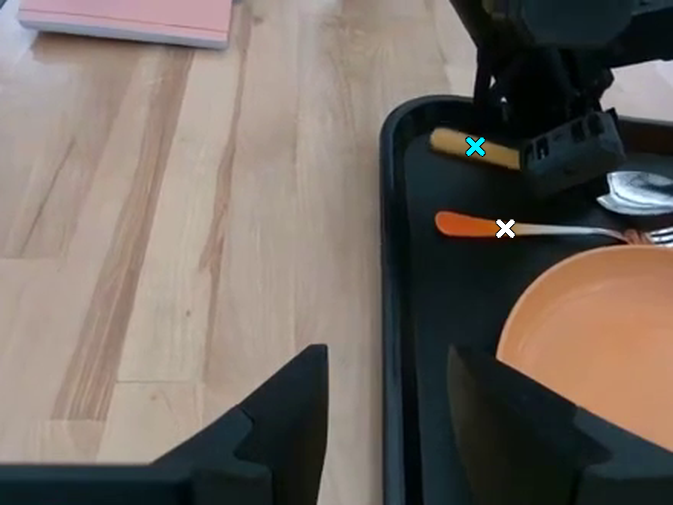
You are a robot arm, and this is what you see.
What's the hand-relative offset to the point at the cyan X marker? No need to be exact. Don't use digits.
nine centimetres to the right, then two centimetres up, then thirty centimetres forward
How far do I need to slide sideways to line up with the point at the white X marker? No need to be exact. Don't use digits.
ten centimetres to the right
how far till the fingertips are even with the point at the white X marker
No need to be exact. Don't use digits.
twenty-four centimetres
